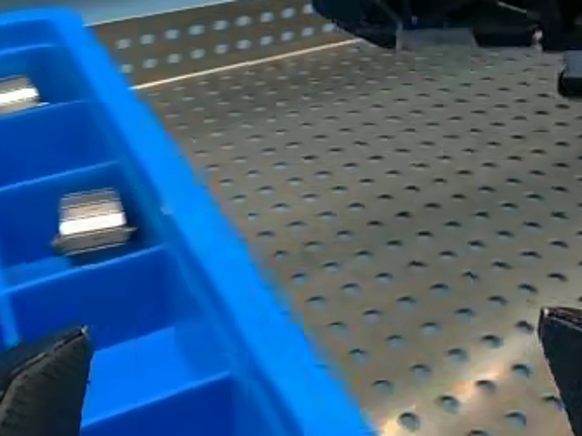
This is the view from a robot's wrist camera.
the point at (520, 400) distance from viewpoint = 23 cm
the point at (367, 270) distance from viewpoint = 27 cm
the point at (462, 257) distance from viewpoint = 28 cm
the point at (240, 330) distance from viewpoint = 16 cm
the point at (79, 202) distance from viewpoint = 23 cm
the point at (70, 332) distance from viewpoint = 10 cm
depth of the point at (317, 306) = 25 cm
